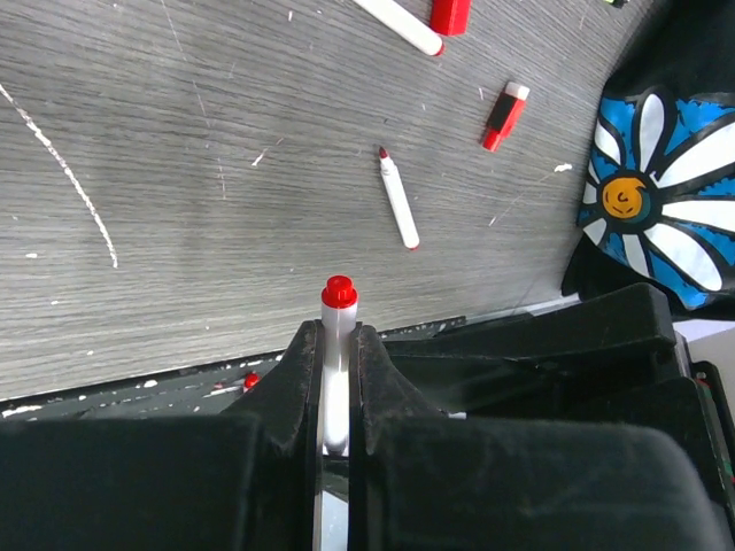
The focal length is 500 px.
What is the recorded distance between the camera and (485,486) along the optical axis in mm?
32

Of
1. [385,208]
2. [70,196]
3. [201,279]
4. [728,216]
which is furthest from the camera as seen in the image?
[728,216]

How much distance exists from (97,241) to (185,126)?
54 millimetres

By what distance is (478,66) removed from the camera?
27.6 centimetres

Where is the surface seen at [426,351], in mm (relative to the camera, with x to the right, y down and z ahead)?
(21, 28, 184)

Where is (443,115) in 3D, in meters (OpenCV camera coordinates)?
(0.042, -0.089, 0.279)

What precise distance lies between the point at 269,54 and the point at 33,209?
0.329 ft

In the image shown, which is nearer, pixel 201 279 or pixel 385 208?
pixel 201 279

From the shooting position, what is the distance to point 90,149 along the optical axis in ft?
0.528

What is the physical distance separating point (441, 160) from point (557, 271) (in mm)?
329

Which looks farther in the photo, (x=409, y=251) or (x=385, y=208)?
(x=409, y=251)

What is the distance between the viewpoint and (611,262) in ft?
1.792

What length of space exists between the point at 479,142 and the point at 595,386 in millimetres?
186

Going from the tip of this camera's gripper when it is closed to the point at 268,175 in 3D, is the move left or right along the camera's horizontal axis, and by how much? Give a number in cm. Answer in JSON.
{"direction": "left", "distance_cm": 3.3}

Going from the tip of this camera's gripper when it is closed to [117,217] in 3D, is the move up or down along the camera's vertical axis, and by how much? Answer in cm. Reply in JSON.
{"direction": "up", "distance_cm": 4.1}

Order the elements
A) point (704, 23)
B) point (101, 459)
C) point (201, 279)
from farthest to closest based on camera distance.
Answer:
point (704, 23) → point (201, 279) → point (101, 459)

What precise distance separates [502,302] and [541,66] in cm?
25.0

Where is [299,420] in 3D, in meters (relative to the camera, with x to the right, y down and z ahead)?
(-0.011, 0.023, 0.076)

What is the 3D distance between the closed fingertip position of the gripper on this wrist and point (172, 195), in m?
0.093

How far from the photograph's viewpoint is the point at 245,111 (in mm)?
193

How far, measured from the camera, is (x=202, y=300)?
0.233m

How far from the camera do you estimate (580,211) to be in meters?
0.500

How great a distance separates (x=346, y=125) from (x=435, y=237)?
135mm

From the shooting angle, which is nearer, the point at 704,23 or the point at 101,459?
the point at 101,459

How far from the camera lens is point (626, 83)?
385 millimetres

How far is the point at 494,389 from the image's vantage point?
19.5cm

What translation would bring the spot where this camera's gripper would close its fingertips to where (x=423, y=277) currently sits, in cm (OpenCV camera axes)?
(5.1, -1.7, 22.0)
